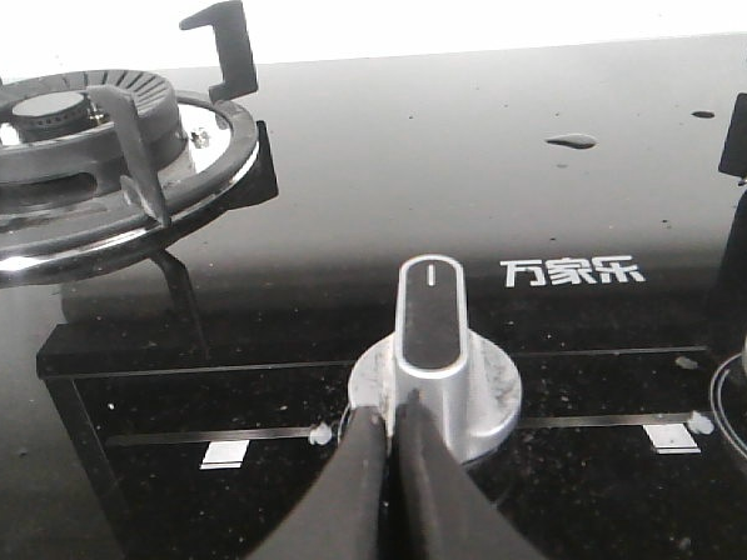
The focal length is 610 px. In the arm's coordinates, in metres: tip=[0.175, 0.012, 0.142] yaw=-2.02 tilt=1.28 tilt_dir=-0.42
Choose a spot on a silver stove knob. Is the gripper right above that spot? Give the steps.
Silver stove knob: at (434, 361)
Spot straight below the gripper: (395, 548)
Gap right in the picture ~ 0.011 m
Gap up in the picture ~ 0.015 m
Picture right, in the arm's axes = (cos(yaw), sin(yaw)) = (cos(-2.02), sin(-2.02)) = (-0.434, -0.901)
Picture up, in the arm's axes = (-sin(yaw), cos(yaw)) = (0.901, -0.434)
Move = gap right * picture right + gap up * picture up = 0.011 * (-0.434, -0.901) + 0.015 * (0.901, -0.434) = (0.009, -0.016) m
Target = tip + move = (0.175, 0.012) + (0.009, -0.016) = (0.184, -0.004) m
Distance to move = sqrt(0.009**2 + (-0.016)**2) = 0.018 m
Lined up (within 0.02 m)? 0.018 < 0.02, so yes
